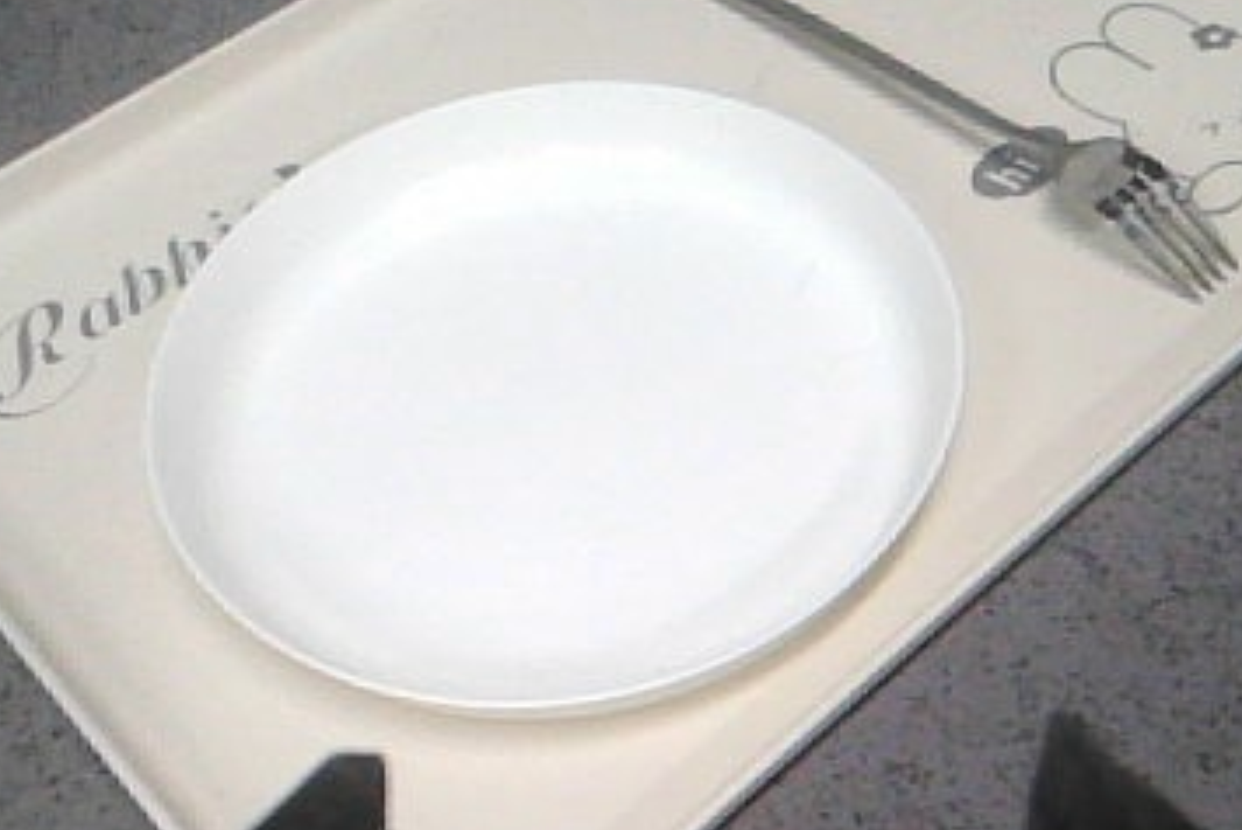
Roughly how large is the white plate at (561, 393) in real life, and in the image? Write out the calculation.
Actual size ~ 18.1 cm
Edges: (152, 399), (956, 399)
Apparent size = 956 - 152 = 804 px
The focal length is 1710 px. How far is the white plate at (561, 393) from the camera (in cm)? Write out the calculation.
Depth = focal length * actual size / apparent size = 1710 * 18.1 / 804 = 38.5 cm
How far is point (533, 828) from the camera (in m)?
0.337
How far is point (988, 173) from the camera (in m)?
0.437
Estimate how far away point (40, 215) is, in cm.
45.2
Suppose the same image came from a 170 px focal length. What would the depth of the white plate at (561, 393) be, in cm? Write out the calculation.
Depth = focal length * actual size / apparent size = 170 * 18.1 / 804 = 3.8 cm
